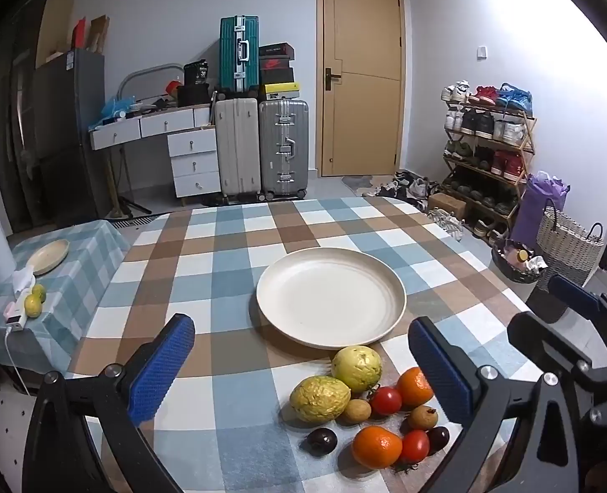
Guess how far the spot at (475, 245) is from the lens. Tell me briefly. Roughly 1.37 m from the viewpoint.
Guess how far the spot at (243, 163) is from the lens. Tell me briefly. Roughly 1.73 m from the viewpoint.
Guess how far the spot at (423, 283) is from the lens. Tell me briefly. Roughly 0.38 m from the viewpoint.
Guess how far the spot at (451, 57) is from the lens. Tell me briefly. Roughly 1.49 m from the viewpoint.
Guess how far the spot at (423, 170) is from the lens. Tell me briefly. Roughly 2.33 m from the viewpoint.
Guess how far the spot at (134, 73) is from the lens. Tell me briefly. Roughly 1.44 m from the viewpoint.
